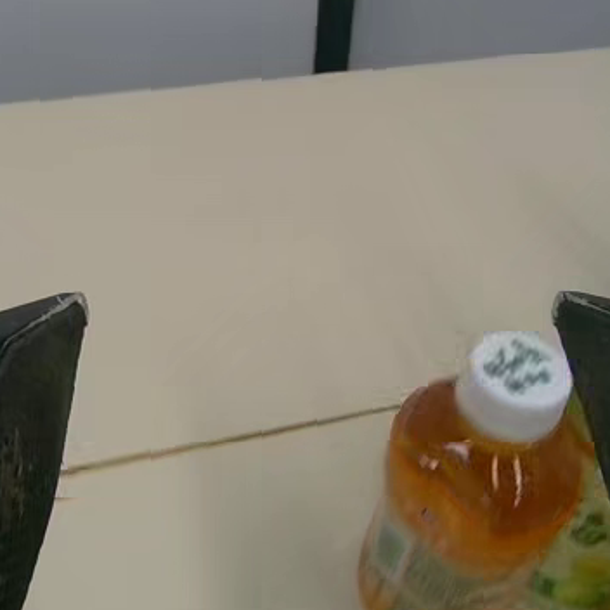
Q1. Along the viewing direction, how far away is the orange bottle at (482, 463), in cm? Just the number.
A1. 20.3

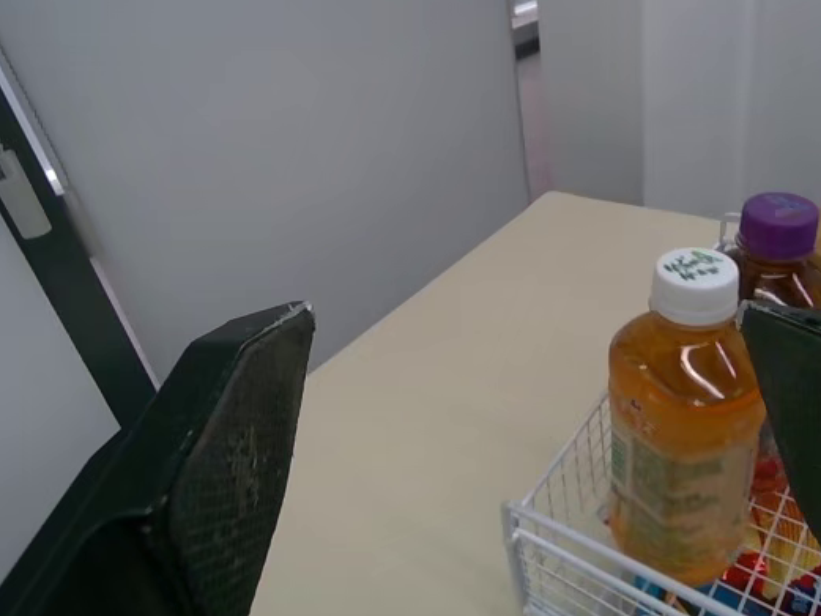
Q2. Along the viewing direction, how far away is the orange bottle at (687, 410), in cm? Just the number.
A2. 23.1

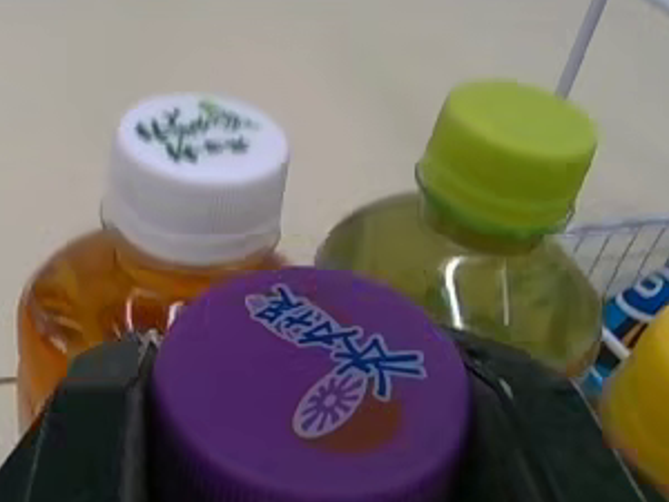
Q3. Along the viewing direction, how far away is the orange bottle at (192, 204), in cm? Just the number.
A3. 13.0

